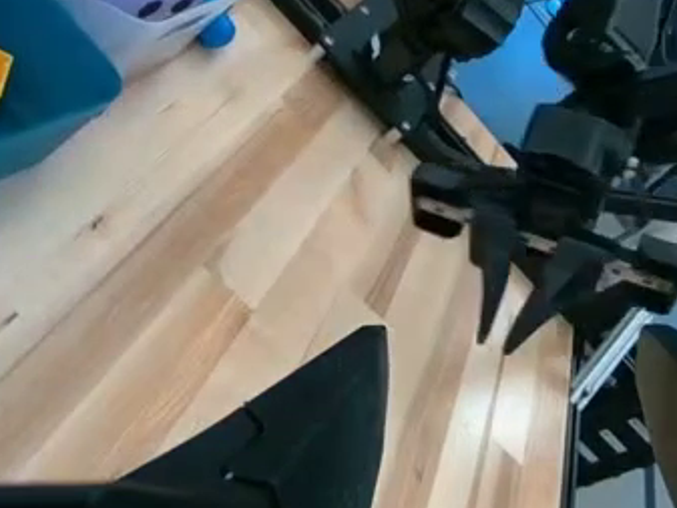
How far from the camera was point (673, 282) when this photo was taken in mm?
366

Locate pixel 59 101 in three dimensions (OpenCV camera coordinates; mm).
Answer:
(-148, -83, 384)

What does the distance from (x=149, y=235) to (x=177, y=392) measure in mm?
98

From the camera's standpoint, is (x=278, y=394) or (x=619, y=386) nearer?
(x=278, y=394)

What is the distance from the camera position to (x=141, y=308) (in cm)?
39.1

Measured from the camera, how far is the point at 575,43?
430 millimetres

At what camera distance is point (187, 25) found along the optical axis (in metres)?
0.432

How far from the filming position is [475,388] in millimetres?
548

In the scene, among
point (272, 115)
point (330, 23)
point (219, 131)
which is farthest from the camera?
point (330, 23)

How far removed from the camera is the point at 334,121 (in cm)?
60.4

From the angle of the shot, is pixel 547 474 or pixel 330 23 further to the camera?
pixel 330 23

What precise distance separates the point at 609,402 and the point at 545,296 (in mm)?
466

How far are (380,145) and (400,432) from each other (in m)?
0.288

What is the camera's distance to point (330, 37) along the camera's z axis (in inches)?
24.64

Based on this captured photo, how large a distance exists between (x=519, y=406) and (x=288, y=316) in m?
0.252

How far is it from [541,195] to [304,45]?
0.332 m

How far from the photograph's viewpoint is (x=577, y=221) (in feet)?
1.253

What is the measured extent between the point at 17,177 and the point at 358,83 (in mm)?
338

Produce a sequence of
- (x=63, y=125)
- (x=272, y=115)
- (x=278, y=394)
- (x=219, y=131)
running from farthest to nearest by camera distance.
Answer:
(x=272, y=115) → (x=219, y=131) → (x=63, y=125) → (x=278, y=394)

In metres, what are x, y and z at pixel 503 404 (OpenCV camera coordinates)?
(0.146, 0.134, 0.564)

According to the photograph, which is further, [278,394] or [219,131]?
[219,131]

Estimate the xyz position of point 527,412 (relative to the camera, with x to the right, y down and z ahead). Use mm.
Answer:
(174, 147, 583)

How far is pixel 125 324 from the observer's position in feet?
1.246
